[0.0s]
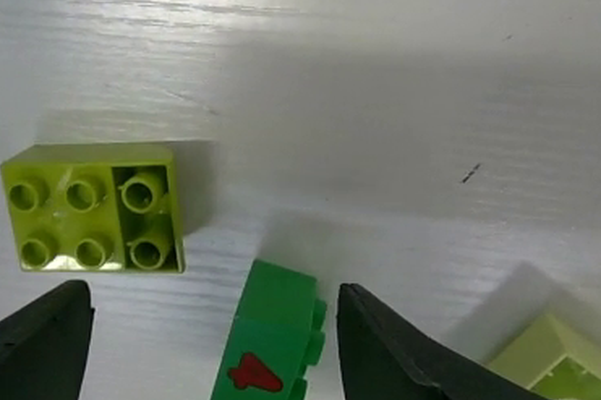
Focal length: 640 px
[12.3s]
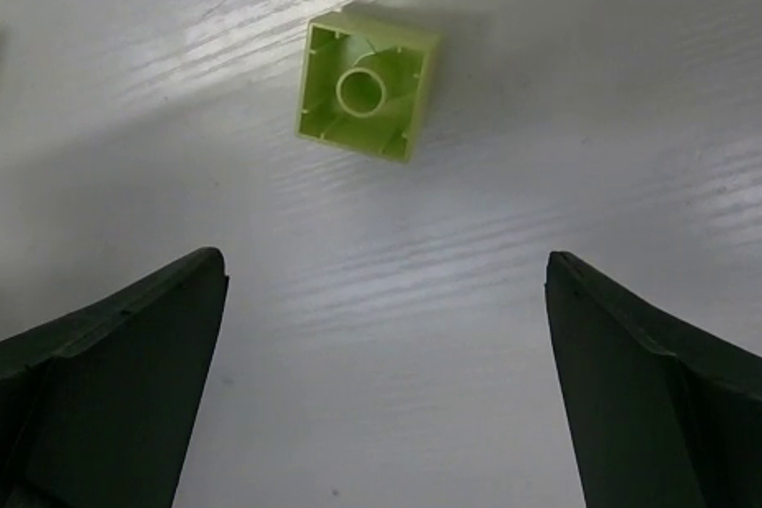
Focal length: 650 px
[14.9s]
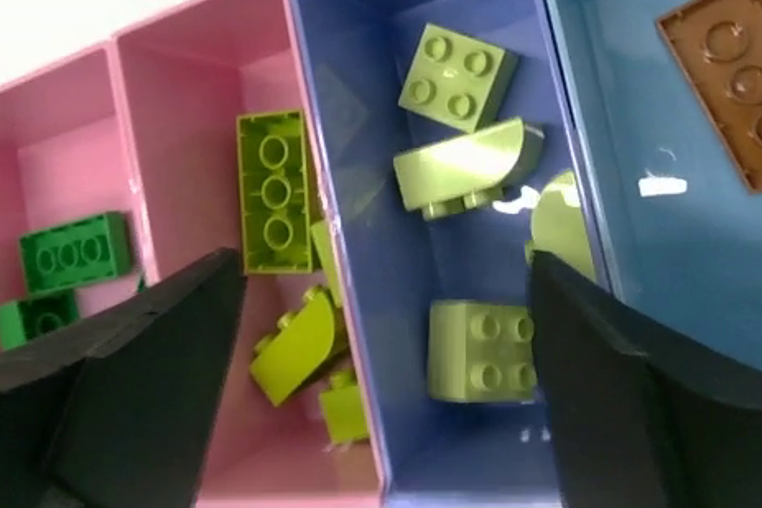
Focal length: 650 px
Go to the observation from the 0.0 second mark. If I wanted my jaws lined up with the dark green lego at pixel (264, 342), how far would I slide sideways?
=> Lining my fingers up with the dark green lego at pixel (264, 342) takes a sideways move of 1.3 cm right.
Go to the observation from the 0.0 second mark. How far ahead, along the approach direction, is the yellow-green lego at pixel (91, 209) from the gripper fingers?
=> Measured along the approach axis, the fingertips are short of the yellow-green lego at pixel (91, 209) by 2.4 cm.
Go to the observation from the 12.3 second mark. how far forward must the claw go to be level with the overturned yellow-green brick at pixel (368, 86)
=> Ignoring sideways offset, the overturned yellow-green brick at pixel (368, 86) is ahead of the fingertips along the gripper's pointing direction by 4.6 cm.
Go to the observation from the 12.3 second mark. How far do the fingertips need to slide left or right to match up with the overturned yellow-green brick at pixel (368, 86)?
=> Centering the tool tip on the overturned yellow-green brick at pixel (368, 86) calls for a sideways translation of 0.5 cm left.
